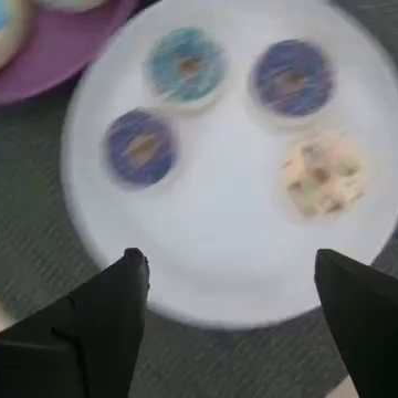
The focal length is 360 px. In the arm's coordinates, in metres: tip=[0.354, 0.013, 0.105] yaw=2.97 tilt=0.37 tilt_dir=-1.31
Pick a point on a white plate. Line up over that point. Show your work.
White plate: pixel (220, 249)
Where the gripper would land: (246, 230)
Error right in the picture ~ -0.015 m
Error up in the picture ~ -0.012 m
Picture right, in the arm's axes = (cos(yaw), sin(yaw)) = (cos(2.97), sin(2.97)) = (-0.985, 0.171)
Picture up, in the arm's axes = (-sin(yaw), cos(yaw)) = (-0.171, -0.985)
Move = error right * picture right + error up * picture up = -0.015 * (-0.985, 0.171) + (-0.012) * (-0.171, -0.985) = (0.017, 0.009) m
Goal = tip + move = (0.354, 0.013) + (0.017, 0.009) = (0.371, 0.022) m
Distance to move = sqrt(0.017**2 + 0.009**2) = 0.019 m
Lined up already (within 0.02 m)? 0.019 < 0.02, so yes
